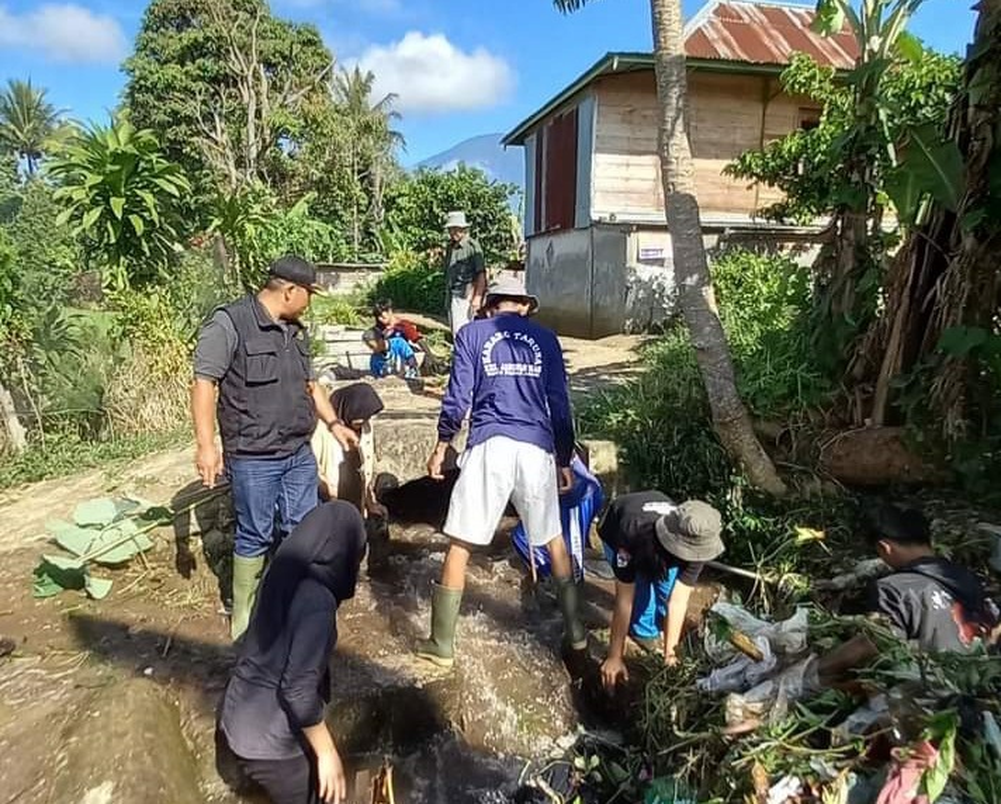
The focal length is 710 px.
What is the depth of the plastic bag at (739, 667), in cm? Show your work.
Opposite edges: (700, 691), (768, 638)
Physical size ≈ 37.5 cm
Size in pixels = √((768 − 700)² + (691 − 638)²) = 86 px
Depth = focal length × physical size ÷ size in pixels = 710 × 37.5 ÷ 86 = 309.6 cm
